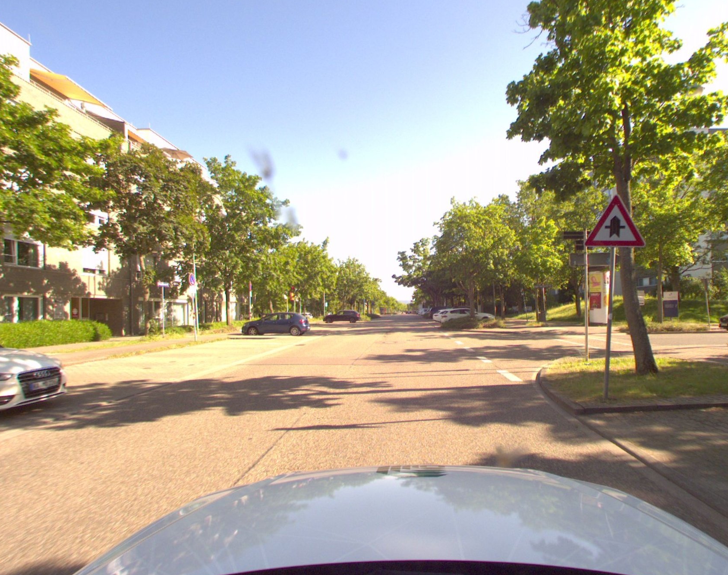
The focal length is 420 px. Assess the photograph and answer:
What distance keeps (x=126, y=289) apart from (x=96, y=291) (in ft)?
8.55

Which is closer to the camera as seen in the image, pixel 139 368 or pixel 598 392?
pixel 598 392

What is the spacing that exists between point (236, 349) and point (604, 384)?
14.4 metres

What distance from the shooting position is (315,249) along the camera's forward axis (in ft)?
158

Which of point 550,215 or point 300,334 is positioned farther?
point 550,215

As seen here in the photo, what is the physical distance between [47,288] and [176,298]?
37.5 ft

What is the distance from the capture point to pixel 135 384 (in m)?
9.46

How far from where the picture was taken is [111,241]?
2059cm

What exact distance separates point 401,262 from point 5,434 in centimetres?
6033

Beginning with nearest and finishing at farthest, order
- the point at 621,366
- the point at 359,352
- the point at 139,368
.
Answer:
1. the point at 621,366
2. the point at 139,368
3. the point at 359,352

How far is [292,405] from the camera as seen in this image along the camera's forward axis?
264 inches

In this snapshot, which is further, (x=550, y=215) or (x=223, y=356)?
(x=550, y=215)

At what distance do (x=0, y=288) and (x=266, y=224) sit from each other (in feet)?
44.3

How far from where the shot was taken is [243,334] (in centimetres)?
2581

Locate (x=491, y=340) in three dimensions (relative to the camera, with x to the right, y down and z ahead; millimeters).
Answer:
(5879, 2397, 18579)

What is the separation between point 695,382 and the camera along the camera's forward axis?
6324mm

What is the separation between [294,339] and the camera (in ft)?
74.7

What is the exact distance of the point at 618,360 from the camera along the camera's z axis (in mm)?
9323

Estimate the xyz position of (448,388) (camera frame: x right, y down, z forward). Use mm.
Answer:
(1608, 1858, 7645)

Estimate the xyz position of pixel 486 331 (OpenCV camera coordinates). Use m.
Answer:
(7.75, 2.71, 25.50)

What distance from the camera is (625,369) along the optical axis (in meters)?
7.99

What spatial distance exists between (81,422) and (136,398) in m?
1.67

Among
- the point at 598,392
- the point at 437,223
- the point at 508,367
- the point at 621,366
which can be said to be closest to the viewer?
the point at 598,392
